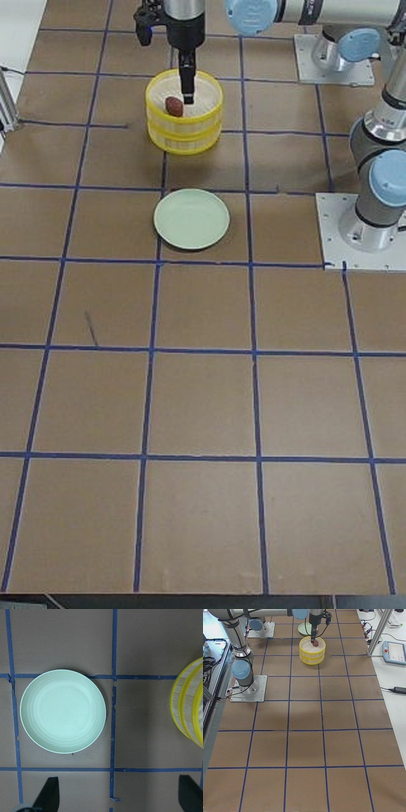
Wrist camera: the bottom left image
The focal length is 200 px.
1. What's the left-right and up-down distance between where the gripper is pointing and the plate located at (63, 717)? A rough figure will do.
left: 11 cm, up: 1 cm
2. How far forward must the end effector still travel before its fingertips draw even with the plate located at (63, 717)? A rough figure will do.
~33 cm
